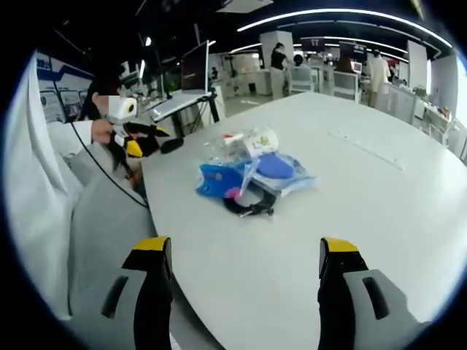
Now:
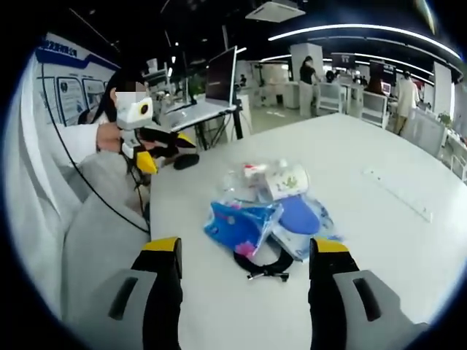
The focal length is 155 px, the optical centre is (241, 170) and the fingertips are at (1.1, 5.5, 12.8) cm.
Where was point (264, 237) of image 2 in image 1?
[247, 181]
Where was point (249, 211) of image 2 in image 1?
[232, 166]
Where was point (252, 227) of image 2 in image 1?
[236, 176]
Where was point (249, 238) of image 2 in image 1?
[235, 185]
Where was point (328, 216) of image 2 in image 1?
[300, 165]
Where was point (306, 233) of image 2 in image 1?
[281, 178]
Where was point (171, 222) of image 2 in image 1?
[166, 192]
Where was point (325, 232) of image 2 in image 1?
[299, 176]
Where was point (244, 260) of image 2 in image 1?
[233, 204]
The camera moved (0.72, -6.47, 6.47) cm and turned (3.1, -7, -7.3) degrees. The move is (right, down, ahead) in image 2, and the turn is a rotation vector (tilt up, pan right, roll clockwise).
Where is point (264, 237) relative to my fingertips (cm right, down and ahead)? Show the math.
Match in image 1: (247, 181)
Lens distortion: too large to triangulate
Depth by eye: about 21.6 cm
Right of the camera: about 3.5 cm
Down from the camera: about 10.1 cm
Offset = (right, down, depth) - fingertips = (3.5, 10.1, 21.6) - (1.1, 5.5, 12.8) = (2.4, 4.6, 8.8) cm
Between the fingers? no
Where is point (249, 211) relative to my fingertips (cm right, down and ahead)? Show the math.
Match in image 1: (232, 166)
Lens distortion: small
Without the rotation = (232, 166) rotated by (-3.1, 7, 7.3) degrees = (251, 174)
Shift in y = 174 - 211 = -37 px
Pixels from centre = 174 - 170 = 4 px
Depth = (focal length * move down - pixels from centre * move ahead) / shift = (155 * (-6.47) - 4 * 6.47) / (-37) = (-1002.85 - 25.88) / (-37) = -1028.73 / (-37) = 27.8 cm
Right of the camera: about 1.4 cm
Down from the camera: about 7.6 cm
Offset = (right, down, depth) - fingertips = (1.4, 7.6, 27.8) - (1.1, 5.5, 12.8) = (0.3, 2.1, 15.0) cm
Between the fingers? no
